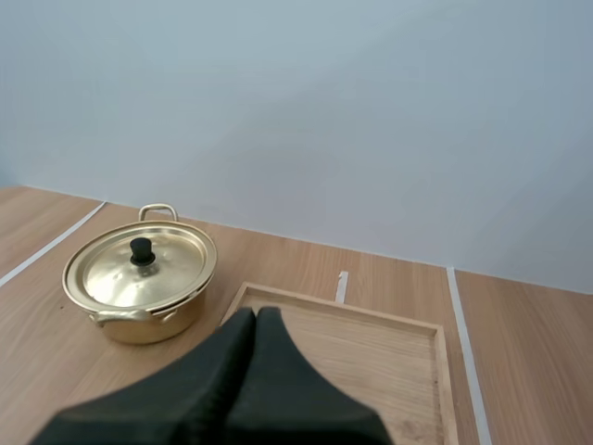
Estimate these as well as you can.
Q: Estimate the camera's range to the spot at pixel (456,336). Give it in cm.
A: The range from the camera to the spot at pixel (456,336) is 45.8 centimetres.
Q: If I'm looking through this camera, how far away is the spot at pixel (484,303) in cm?
A: The camera is separated from the spot at pixel (484,303) by 51.2 centimetres.
Q: Is the spot at pixel (33,349) nearer the camera than the spot at pixel (288,397) is? Return a boolean.
A: False
Q: From the camera's point of view, which is nearer: the spot at pixel (433,22) or the spot at pixel (477,213)?
A: Between the spot at pixel (433,22) and the spot at pixel (477,213), the lens is nearest to the spot at pixel (433,22).
Q: Could you estimate how far the spot at pixel (11,304) is from the camera in cm?
A: The camera's distance to the spot at pixel (11,304) comes out to 44.8 centimetres.
Q: What's the straight distance from the spot at pixel (433,22) over to the spot at pixel (11,304) in cm?
A: The real-world distance between the spot at pixel (433,22) and the spot at pixel (11,304) is approximately 61.2 centimetres.
Q: Tell me how far it is between the spot at pixel (33,349) and the spot at pixel (484,303). Give it in cm.
A: The 3D distance between the spot at pixel (33,349) and the spot at pixel (484,303) comes to 57.5 centimetres.
